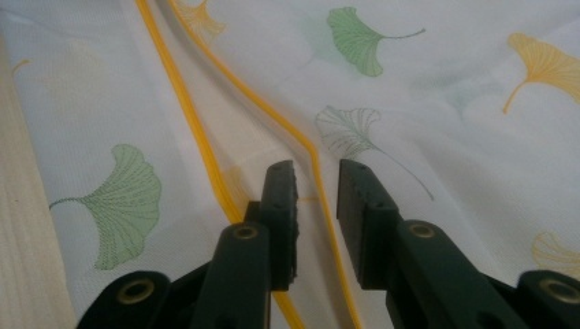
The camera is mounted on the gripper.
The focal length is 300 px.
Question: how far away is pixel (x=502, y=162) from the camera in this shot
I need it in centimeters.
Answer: 15.4 cm

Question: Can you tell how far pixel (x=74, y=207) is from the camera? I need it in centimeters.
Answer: 14.0 cm

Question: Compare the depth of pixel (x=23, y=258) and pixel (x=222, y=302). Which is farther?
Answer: pixel (x=23, y=258)

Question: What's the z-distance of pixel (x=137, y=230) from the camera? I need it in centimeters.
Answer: 13.7 cm

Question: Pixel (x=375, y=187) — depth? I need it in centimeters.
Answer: 8.3 cm

